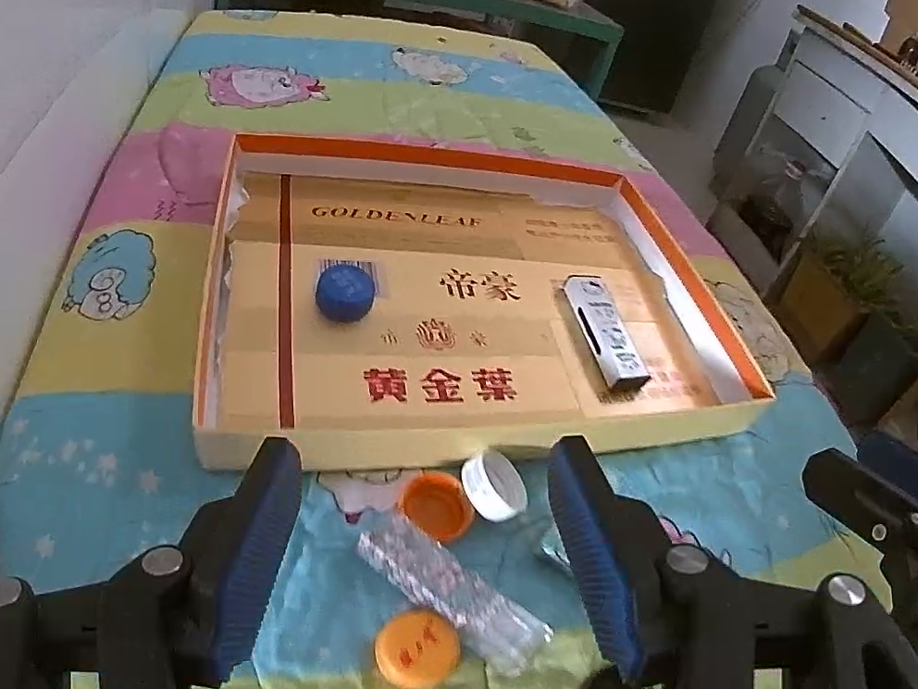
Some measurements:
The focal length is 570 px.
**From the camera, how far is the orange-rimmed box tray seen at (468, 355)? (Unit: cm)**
About 29.7 cm

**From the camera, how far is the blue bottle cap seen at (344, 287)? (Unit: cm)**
About 28.8 cm

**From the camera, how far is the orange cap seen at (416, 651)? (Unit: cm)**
About 17.5 cm

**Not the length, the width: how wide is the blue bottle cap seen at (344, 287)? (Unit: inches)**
About 1.2 in

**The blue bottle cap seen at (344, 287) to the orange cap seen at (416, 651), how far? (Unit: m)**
About 0.177 m

